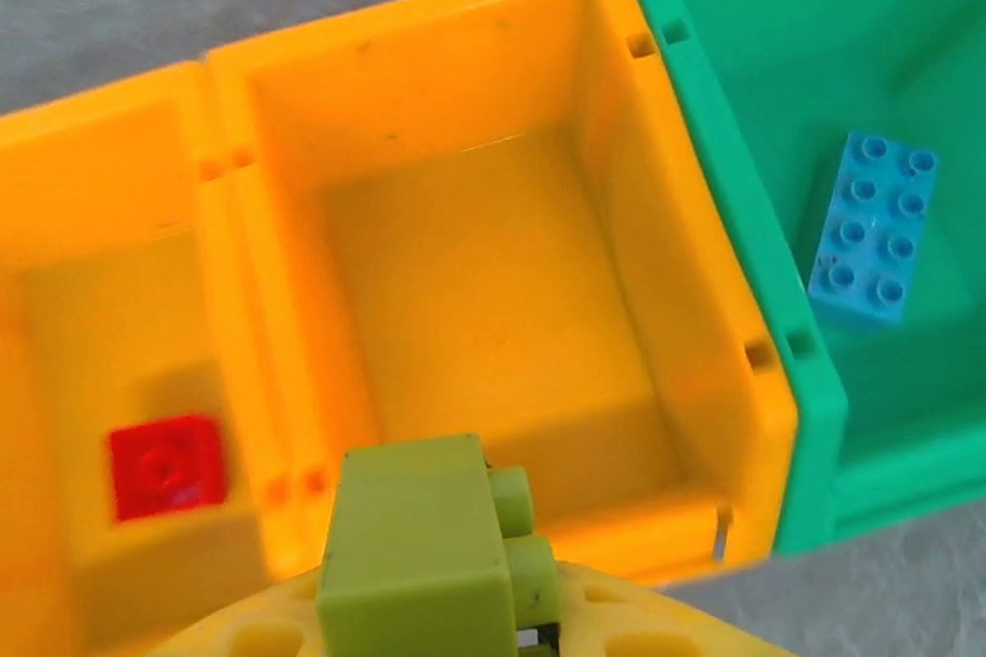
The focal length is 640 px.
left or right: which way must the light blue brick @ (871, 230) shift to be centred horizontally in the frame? left
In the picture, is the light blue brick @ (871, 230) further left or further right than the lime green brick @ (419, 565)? right
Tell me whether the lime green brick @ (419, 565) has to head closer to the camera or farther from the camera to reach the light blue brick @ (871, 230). farther
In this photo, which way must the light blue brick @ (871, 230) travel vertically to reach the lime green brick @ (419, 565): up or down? down
